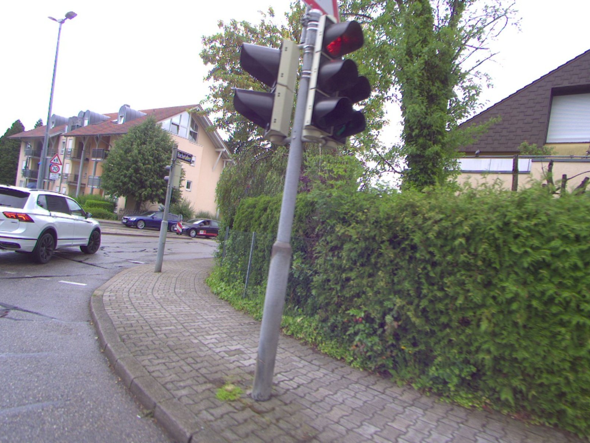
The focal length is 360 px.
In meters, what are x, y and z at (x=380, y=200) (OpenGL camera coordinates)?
(1.05, 0.25, -4.41)

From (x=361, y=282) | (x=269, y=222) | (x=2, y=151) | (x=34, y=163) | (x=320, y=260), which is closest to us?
(x=361, y=282)

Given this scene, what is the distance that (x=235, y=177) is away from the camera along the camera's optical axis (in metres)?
11.2

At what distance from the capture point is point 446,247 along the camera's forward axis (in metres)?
3.55

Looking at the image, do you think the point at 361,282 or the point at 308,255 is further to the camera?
the point at 308,255

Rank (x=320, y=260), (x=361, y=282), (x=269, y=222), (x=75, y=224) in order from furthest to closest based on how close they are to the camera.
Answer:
(x=75, y=224)
(x=269, y=222)
(x=320, y=260)
(x=361, y=282)

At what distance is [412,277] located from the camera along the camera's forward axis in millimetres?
3696

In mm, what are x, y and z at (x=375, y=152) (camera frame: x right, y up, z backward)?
(1352, 1116, -6113)

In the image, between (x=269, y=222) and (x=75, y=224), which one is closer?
(x=269, y=222)

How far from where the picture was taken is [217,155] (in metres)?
45.0

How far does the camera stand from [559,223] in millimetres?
3024

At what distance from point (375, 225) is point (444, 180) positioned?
304 centimetres

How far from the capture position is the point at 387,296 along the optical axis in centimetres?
380

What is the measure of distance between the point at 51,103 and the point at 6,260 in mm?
10488

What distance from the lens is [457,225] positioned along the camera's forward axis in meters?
3.47

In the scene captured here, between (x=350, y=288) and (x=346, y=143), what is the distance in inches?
71.9

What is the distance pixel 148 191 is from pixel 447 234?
31.1 meters

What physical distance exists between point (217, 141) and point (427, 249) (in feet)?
140

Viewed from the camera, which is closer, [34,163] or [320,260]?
[320,260]

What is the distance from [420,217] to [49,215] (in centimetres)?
880

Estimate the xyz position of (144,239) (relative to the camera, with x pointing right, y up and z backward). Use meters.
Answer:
(-7.69, -0.87, -18.86)

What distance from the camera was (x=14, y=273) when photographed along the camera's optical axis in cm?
742

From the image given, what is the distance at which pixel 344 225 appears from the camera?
4560 millimetres
